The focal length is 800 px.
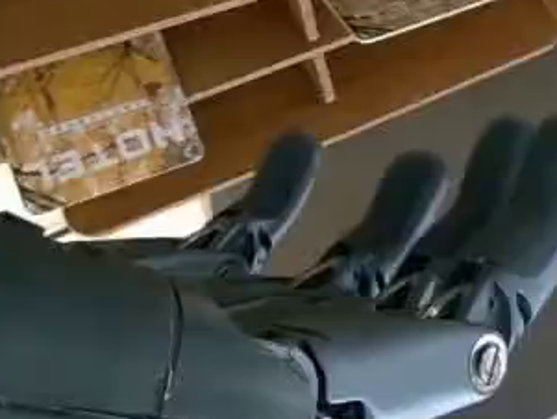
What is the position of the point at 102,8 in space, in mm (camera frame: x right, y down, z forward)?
(-51, -60, 246)

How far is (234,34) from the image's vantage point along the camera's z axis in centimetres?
27.0

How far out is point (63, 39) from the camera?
239 millimetres

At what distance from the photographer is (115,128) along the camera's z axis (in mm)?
257

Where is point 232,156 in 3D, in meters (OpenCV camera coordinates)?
(-0.015, -0.018, 0.281)

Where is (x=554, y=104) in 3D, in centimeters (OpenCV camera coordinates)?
(17.4, -6.5, 48.4)

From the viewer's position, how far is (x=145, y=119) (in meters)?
0.259

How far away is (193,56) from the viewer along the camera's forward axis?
0.880ft

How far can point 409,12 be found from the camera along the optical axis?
233mm

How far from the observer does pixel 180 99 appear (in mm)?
262

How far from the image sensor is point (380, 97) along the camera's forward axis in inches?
11.27

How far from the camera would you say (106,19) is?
9.59 inches
